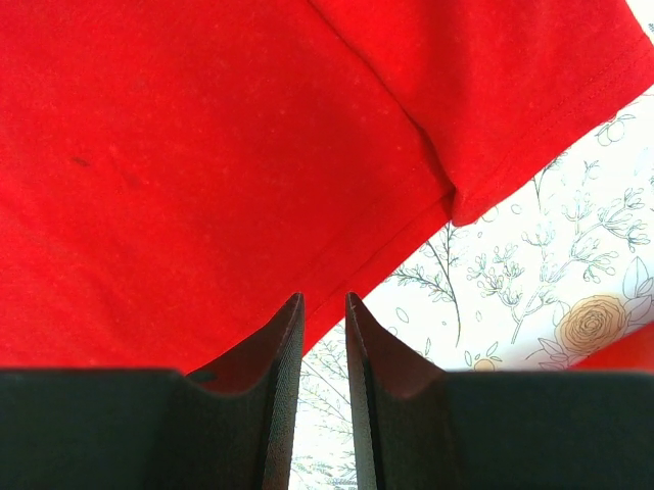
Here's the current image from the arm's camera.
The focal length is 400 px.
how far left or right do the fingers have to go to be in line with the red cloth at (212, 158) Left 0.052m.
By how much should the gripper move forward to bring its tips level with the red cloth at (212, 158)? 0.070m.
